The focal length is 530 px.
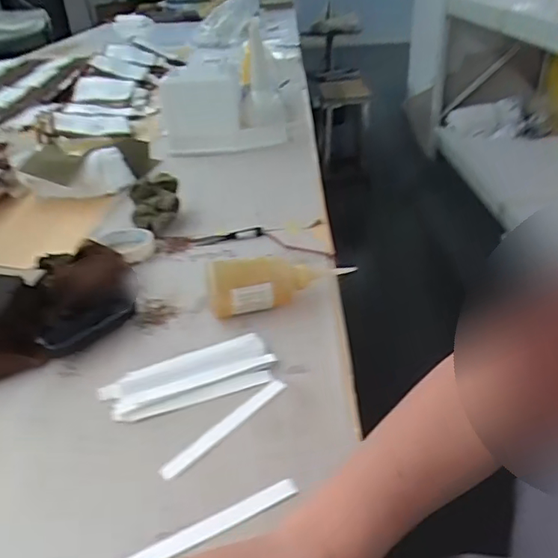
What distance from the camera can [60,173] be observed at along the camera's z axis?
0.923 meters

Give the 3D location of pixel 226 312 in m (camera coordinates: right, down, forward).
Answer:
(-0.060, 0.038, 0.609)

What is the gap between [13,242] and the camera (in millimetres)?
942

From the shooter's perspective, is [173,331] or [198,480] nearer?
[198,480]

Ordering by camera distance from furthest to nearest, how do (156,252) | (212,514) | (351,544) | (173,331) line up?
(156,252) > (173,331) > (212,514) > (351,544)

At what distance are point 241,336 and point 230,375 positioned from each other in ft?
0.210

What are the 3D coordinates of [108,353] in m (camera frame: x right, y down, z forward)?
(-0.185, 0.080, 0.575)

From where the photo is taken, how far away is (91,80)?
1513 millimetres

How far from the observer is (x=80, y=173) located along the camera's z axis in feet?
3.030

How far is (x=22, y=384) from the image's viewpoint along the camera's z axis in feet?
1.778

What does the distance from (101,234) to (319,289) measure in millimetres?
364

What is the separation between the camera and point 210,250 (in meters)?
0.767

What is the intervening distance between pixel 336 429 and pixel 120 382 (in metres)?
0.218

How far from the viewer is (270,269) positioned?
0.621m

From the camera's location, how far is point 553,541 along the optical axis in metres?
0.226

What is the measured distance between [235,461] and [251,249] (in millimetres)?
377

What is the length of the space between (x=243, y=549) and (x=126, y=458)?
18.8 centimetres

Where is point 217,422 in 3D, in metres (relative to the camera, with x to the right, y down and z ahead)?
(-0.057, 0.131, 0.488)

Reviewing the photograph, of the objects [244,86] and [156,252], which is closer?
[156,252]

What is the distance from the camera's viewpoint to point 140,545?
1.266 feet

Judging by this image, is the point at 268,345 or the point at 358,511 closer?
the point at 358,511

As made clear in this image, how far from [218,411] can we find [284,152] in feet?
2.782

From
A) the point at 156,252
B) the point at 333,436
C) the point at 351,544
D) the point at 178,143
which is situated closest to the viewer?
the point at 351,544
